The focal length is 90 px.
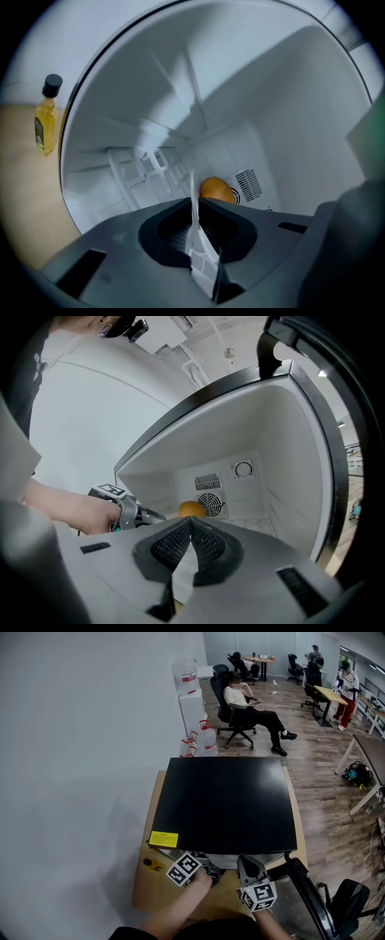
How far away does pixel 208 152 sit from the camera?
0.678 ft

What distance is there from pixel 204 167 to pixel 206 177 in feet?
0.083

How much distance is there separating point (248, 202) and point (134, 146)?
0.876 feet

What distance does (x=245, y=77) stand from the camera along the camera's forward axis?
51mm

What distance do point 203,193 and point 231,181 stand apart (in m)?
0.097

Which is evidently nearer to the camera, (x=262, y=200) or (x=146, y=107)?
(x=146, y=107)

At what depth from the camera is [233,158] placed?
7.77 inches

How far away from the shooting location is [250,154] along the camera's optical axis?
189 millimetres

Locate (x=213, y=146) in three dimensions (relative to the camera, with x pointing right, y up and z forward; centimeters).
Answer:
(4.6, 1.5, 20.3)

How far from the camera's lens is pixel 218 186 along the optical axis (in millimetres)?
139

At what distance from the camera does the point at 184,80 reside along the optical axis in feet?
0.137

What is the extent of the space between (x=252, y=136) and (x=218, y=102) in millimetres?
151

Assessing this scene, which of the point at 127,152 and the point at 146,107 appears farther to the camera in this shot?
the point at 127,152

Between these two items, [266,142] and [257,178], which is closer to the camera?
[266,142]

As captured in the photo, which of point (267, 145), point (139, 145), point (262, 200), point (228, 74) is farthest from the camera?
point (262, 200)

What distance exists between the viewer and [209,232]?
0.078m

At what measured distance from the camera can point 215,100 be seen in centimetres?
7.5

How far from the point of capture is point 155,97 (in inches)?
1.76

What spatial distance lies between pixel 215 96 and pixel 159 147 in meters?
0.108

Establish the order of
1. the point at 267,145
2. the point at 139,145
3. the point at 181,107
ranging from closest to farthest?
the point at 181,107, the point at 139,145, the point at 267,145

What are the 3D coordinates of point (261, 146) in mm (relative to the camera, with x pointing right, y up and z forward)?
(154, 17, 177)

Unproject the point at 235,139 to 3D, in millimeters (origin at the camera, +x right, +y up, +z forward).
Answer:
(95, 31, 193)

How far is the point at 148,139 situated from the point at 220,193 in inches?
5.11
